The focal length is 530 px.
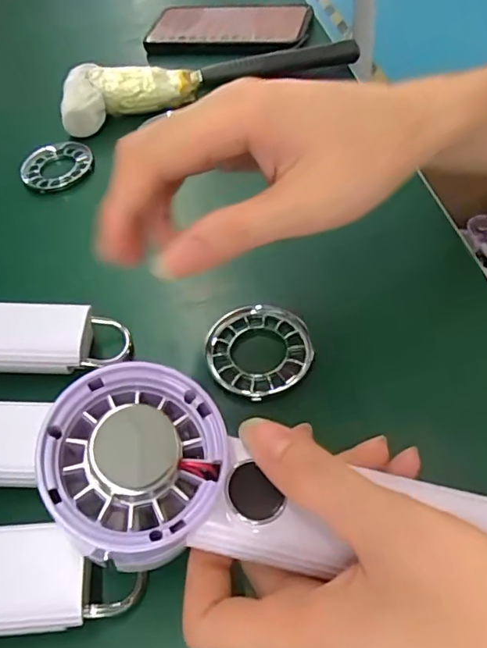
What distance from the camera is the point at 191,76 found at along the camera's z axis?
0.45m

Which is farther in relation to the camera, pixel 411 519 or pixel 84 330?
pixel 84 330

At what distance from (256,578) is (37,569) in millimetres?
91

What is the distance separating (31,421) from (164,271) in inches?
4.38

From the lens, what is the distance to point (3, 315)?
289mm

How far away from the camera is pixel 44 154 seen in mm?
422

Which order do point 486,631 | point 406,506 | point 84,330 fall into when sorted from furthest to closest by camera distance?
point 84,330, point 406,506, point 486,631

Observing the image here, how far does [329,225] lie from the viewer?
216 mm

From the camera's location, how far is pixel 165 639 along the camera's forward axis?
227mm

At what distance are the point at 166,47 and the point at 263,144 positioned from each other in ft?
1.23

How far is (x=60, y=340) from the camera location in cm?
28.1

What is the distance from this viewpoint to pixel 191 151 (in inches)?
8.01

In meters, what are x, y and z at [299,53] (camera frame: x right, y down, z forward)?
(0.047, -0.231, 0.449)

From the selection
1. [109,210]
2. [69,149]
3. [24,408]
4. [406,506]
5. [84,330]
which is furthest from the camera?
[69,149]

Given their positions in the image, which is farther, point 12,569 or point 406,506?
point 12,569

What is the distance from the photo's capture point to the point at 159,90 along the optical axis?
43.4 cm

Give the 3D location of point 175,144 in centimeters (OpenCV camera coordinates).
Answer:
(-2.6, -6.9, 20.0)

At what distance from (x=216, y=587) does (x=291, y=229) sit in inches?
5.36

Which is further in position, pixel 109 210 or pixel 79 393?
pixel 109 210

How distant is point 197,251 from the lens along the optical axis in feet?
0.67

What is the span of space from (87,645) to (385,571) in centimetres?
14.6

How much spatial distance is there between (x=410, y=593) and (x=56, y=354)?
0.665ft

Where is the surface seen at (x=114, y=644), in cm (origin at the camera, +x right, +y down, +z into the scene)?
(-5.5, 13.6, 22.5)
